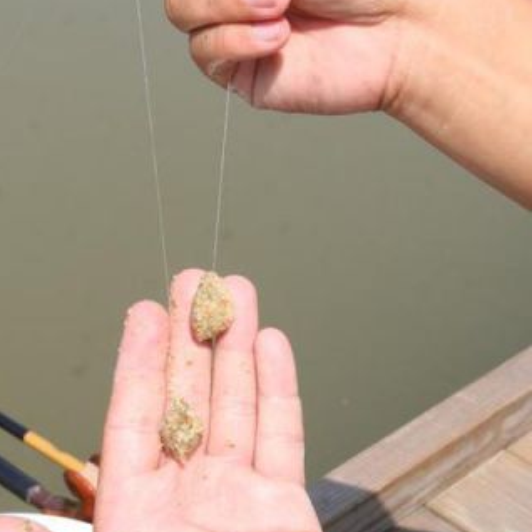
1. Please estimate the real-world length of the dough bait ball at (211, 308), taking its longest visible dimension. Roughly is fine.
3 cm
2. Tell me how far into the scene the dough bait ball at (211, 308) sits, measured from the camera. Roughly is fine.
68 cm
